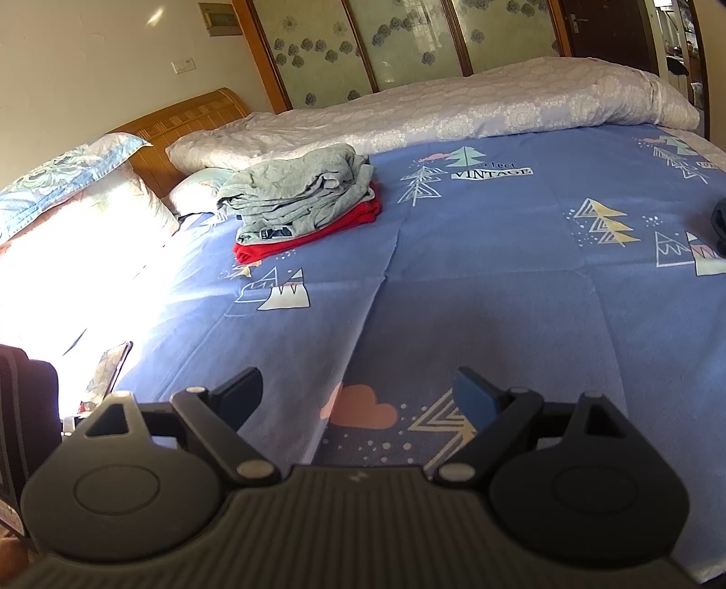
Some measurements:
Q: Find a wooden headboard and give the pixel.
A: x=190, y=113
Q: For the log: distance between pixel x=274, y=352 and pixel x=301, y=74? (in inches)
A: 90.0 in
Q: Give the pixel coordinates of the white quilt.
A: x=455, y=113
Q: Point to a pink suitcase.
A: This photo doesn't show any pink suitcase.
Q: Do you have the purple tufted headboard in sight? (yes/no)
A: no
